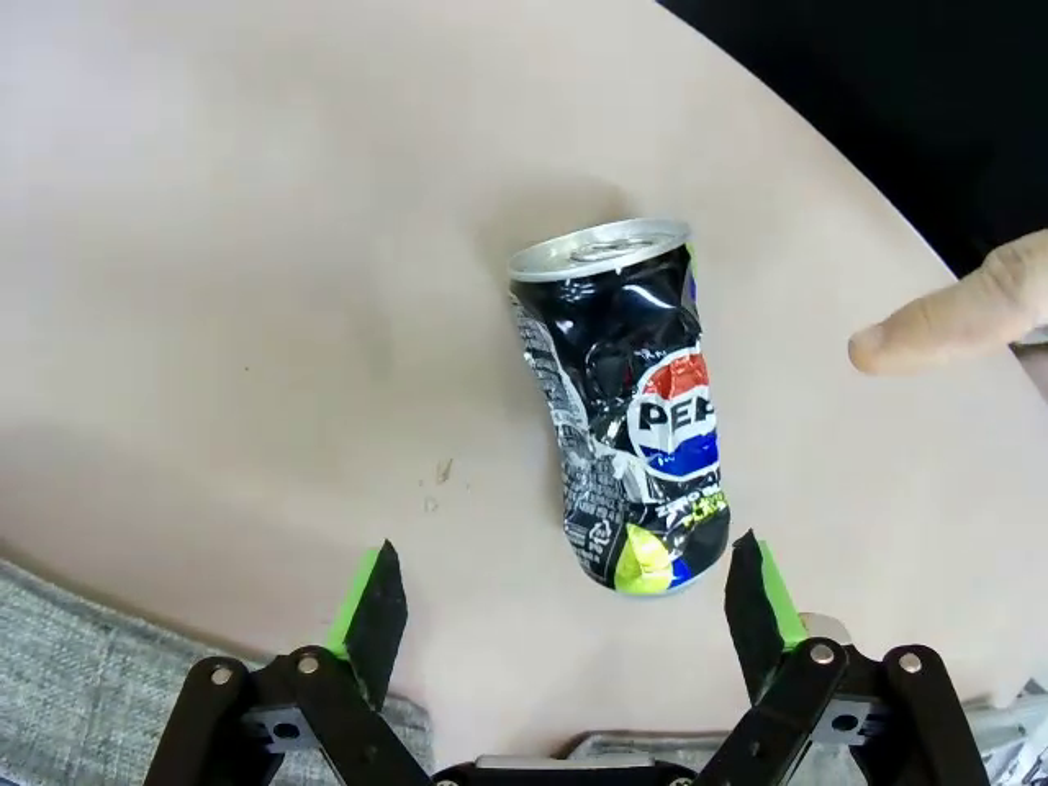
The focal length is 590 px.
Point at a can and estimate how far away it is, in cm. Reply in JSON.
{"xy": [631, 420], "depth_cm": 15.8}
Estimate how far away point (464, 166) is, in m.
0.16
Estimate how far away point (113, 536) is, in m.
0.17
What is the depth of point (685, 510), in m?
0.17
